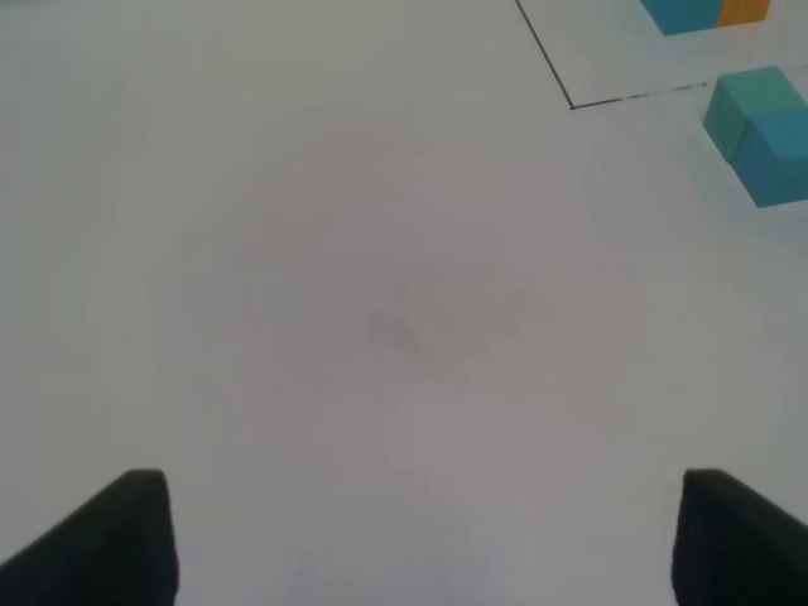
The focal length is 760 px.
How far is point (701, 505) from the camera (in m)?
0.11
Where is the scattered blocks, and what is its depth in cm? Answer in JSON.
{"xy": [764, 134], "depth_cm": 45.9}
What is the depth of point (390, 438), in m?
0.38
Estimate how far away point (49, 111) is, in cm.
53.4
